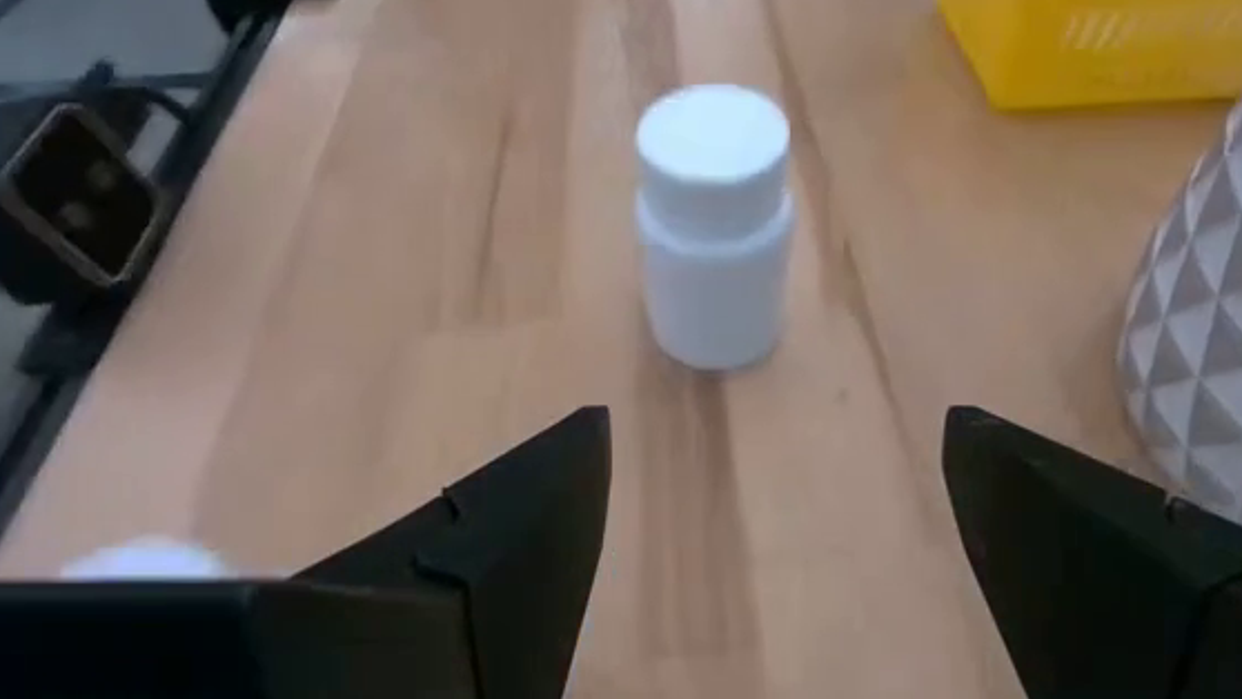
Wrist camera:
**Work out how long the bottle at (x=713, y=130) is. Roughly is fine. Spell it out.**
eight centimetres

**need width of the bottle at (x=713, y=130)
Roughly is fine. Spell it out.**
four centimetres

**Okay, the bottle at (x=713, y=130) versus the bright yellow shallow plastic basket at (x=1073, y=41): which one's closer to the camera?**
the bottle

